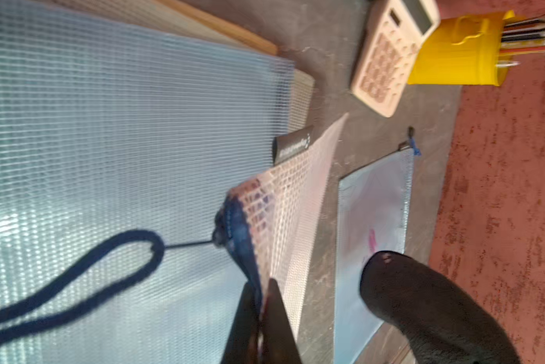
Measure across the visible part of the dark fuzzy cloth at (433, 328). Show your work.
Real size ≈ 8.5 cm
Edges: (410, 347), (472, 299)
Size in pixels = √((472 - 410)² + (347 - 299)²) = 78 px
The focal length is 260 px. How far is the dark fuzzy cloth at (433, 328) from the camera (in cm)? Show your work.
Depth = focal length · real size / size in pixels = 260 · 8.5 / 78 = 28.3 cm
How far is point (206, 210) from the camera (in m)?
0.219
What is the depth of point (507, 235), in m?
0.645
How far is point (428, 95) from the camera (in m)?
0.524
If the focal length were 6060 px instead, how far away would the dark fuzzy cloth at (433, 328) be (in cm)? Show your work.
Depth = focal length · real size / size in pixels = 6060 · 8.5 / 78 = 660.4 cm
